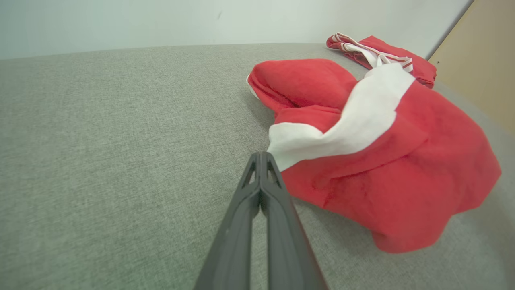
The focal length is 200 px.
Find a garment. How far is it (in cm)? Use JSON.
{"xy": [381, 152], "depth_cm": 10.8}
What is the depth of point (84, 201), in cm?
11.0
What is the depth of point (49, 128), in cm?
13.7
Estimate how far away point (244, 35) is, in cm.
49.0
